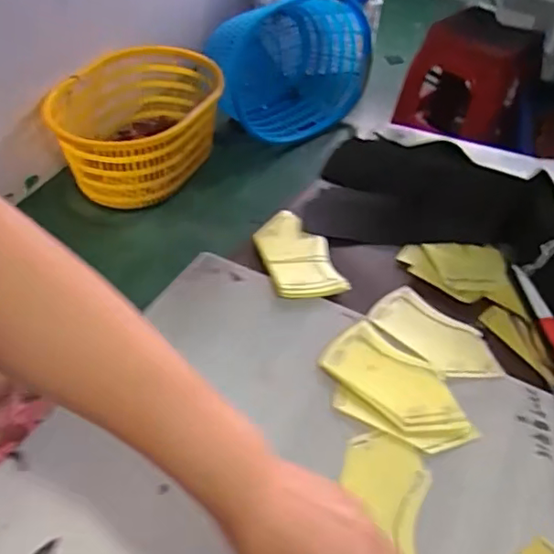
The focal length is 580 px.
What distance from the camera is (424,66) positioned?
1.87 meters

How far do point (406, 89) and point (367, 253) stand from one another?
151.4cm

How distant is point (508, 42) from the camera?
1.75 metres

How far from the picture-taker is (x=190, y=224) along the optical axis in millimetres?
1844

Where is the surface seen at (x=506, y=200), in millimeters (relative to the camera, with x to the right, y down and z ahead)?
(286, -95, 720)

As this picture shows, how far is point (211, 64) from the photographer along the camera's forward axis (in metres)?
2.05

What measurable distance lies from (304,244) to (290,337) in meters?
0.15

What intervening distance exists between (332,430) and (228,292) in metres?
0.20

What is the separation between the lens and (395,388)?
565 mm

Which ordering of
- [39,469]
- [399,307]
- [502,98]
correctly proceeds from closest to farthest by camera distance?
[39,469]
[399,307]
[502,98]

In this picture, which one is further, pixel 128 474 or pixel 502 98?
pixel 502 98

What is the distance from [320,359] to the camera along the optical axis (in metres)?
0.59

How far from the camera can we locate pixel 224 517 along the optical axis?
0.33 metres

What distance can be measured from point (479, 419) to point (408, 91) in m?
1.72

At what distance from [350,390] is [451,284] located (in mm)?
197

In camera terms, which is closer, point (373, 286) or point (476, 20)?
point (373, 286)

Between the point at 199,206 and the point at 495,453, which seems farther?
the point at 199,206

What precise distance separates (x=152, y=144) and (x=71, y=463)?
52.63 inches

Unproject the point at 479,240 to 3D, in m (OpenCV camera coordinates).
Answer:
(0.252, -0.045, 0.721)

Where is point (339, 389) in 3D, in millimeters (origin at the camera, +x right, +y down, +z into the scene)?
(61, 111, 569)

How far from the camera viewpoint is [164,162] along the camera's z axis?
179.4cm

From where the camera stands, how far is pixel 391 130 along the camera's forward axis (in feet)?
2.94

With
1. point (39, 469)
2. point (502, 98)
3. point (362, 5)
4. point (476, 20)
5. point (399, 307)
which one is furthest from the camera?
point (362, 5)
